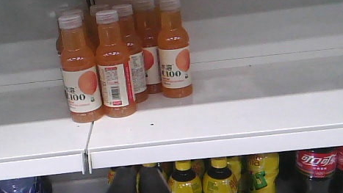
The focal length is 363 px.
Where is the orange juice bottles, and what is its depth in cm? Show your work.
Pixel: (117, 60)
Edge pixels: (106, 10), (120, 116)
Size in the image = √((120 − 106)² + (116 − 10)²) = 107 px
Actual size ≈ 19.9 cm
Depth = focal length × actual size / size in the image = 363 × 19.9 / 107 = 67.5 cm
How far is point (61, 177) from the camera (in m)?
1.026
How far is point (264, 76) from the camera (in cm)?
81.0
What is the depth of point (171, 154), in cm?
59.2
